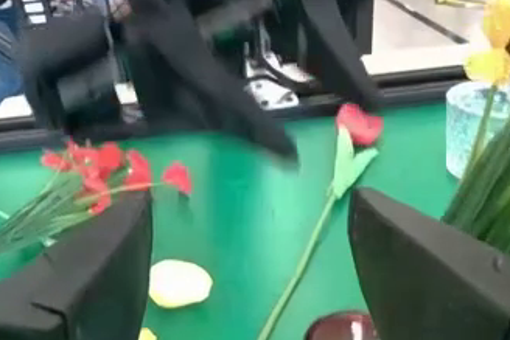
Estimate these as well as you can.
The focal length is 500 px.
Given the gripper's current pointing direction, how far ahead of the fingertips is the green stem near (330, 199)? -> about 31.7 cm
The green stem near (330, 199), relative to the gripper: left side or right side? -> right
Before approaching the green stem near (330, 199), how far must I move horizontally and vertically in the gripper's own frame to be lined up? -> right by 11.5 cm and down by 16.7 cm
